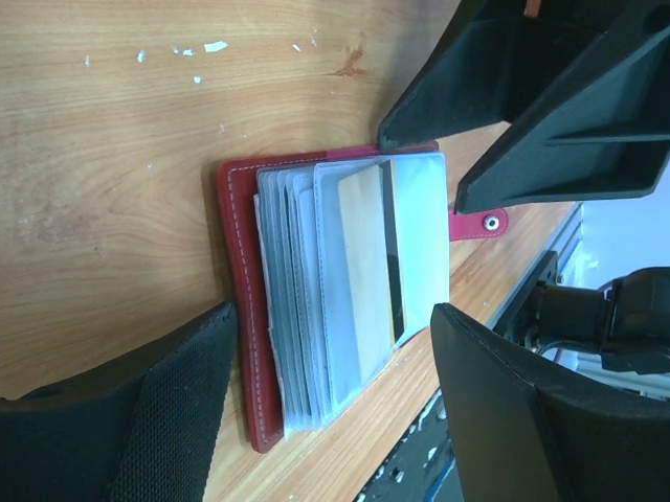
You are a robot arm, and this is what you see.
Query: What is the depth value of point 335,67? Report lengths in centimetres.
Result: 18.8 cm
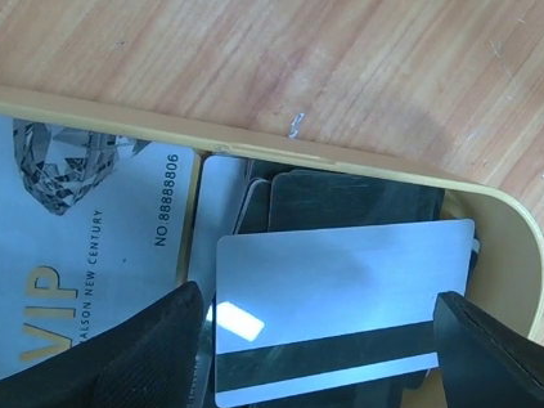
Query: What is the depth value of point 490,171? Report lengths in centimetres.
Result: 19.8 cm
